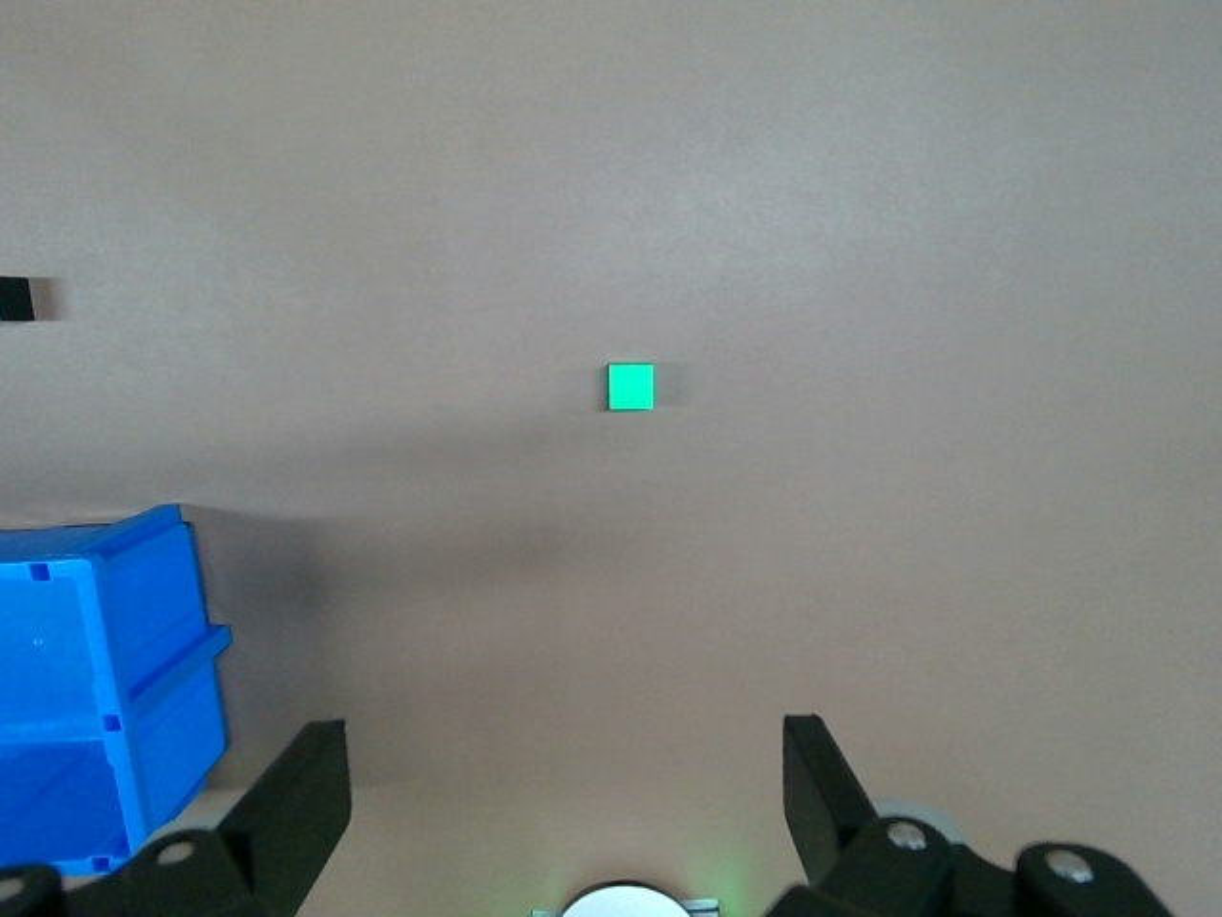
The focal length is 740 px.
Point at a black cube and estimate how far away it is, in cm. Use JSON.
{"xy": [16, 298], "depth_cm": 60.1}
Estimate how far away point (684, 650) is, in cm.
66.5
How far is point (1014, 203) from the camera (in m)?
0.573
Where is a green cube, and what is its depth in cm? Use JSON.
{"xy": [631, 386], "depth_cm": 59.1}
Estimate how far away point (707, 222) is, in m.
0.584
